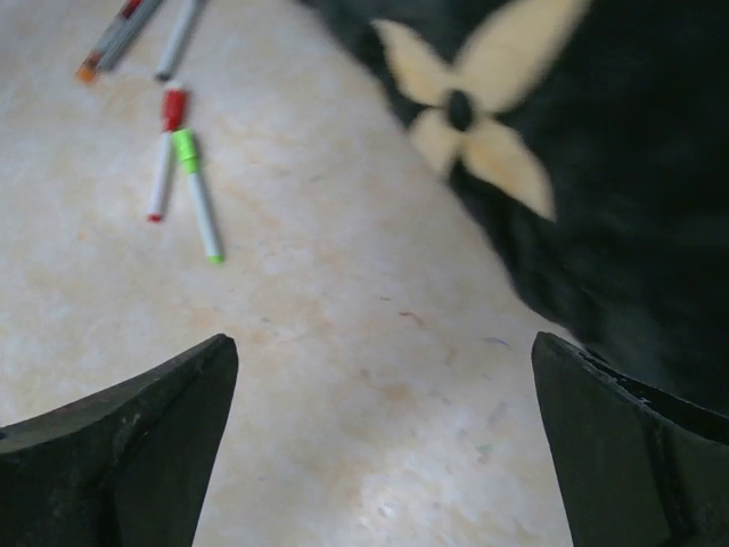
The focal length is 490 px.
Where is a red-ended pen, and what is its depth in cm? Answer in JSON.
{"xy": [175, 96], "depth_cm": 38.3}
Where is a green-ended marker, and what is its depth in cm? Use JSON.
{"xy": [186, 147], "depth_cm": 38.6}
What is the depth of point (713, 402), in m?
0.228
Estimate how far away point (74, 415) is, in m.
0.086
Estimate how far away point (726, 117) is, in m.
0.190
